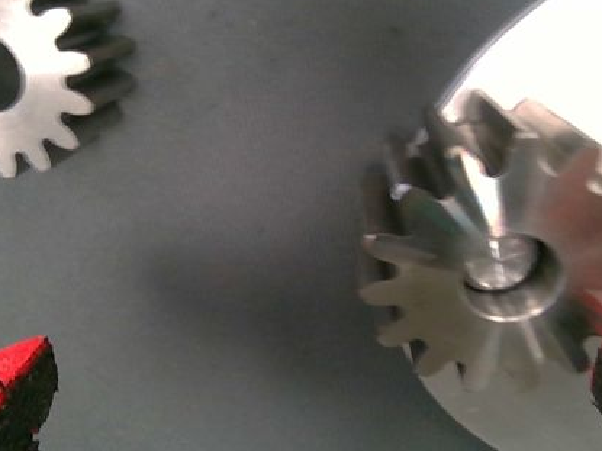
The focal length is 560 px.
the larger gear at pixel (509, 270) depth (from camera) (millimetres):
98
depth of pixel (257, 237) (millimetres):
136
range to pixel (125, 210) (millimetres):
135
distance from camera to pixel (482, 7) (millimetres):
109
real distance pixel (206, 435) to the larger gear at pixel (509, 270) (millimetres):
109
viewer distance to pixel (206, 435) (millimetres):
166
distance camera to pixel (251, 286) (millimetres):
142
camera range gap pixel (150, 363) over pixel (52, 389) (millimetres):
61
